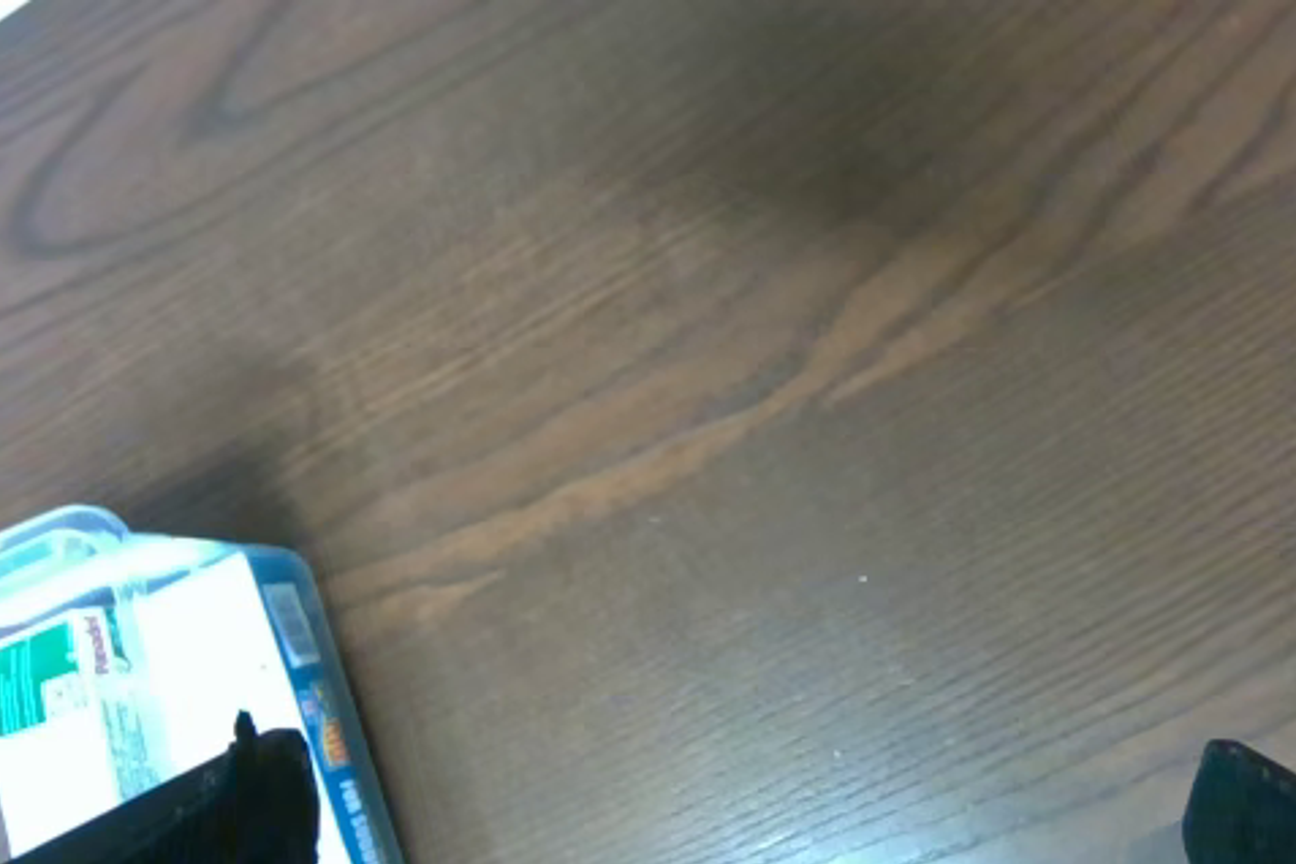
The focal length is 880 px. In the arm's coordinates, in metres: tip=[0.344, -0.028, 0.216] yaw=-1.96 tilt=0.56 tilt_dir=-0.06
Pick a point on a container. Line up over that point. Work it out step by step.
Container: at (91, 637)
Going straight down, the gripper lands at: (876, 645)
Gap right in the picture: about -0.273 m
Gap up in the picture: about -0.001 m
Picture right, in the arm's axes = (cos(yaw), sin(yaw)) = (cos(-1.96), sin(-1.96)) = (-0.379, -0.925)
Picture up, in the arm's axes = (-sin(yaw), cos(yaw)) = (0.925, -0.379)
Move = gap right * picture right + gap up * picture up = -0.273 * (-0.379, -0.925) + (-0.001) * (0.925, -0.379) = (0.103, 0.253) m
New position = tip + move = (0.344, -0.028) + (0.103, 0.253) = (0.447, 0.225) m
Distance to move = sqrt(0.103^2 + 0.253^2) = 0.273 m
Already lined up (within 0.02 m)? 0.273 >= 0.02, so no
